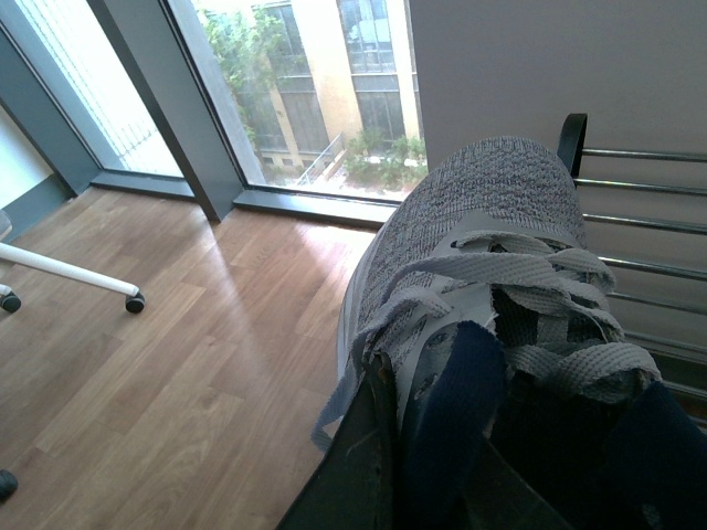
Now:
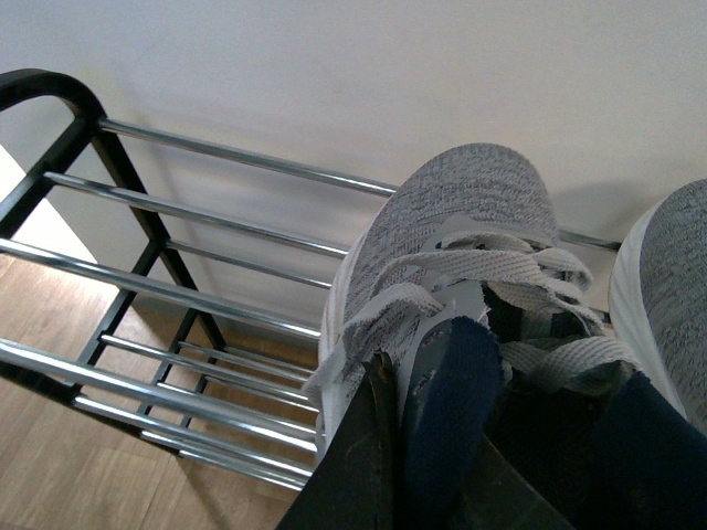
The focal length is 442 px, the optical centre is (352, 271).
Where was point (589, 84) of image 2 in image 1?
out of view
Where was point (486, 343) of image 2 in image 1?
on the gripper
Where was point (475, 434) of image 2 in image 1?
on the gripper
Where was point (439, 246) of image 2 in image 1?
moved
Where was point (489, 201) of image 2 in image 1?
moved
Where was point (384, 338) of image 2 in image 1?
on the gripper
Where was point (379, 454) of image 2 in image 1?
on the gripper
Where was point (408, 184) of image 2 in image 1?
moved
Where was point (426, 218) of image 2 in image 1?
moved
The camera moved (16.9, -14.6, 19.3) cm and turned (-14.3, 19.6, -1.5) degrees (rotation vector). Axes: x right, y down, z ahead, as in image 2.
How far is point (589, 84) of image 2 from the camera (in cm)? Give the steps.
In image 1: out of view, so can't triangulate
Estimated depth ≈ 23.5 cm
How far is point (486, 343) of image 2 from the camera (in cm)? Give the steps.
In image 1: it moves with the camera, so can't triangulate
Estimated depth ≈ 6.7 cm
